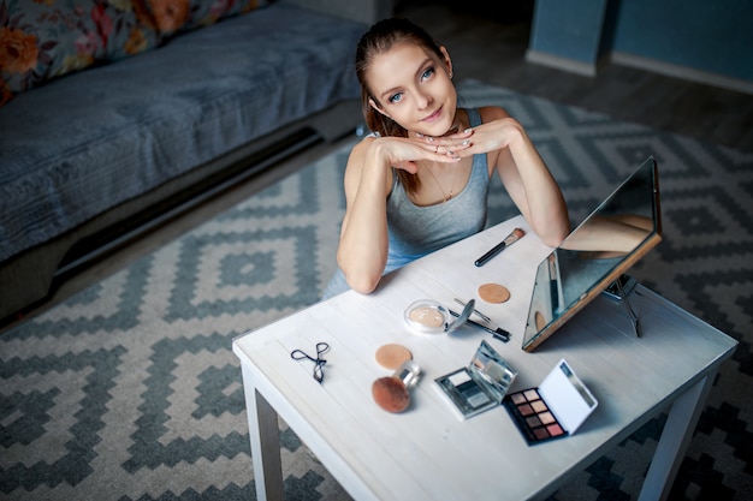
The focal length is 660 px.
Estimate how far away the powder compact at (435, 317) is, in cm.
106.2
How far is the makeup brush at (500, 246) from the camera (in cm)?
124.2
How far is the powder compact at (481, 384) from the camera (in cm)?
94.7
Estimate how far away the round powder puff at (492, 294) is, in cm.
113.7
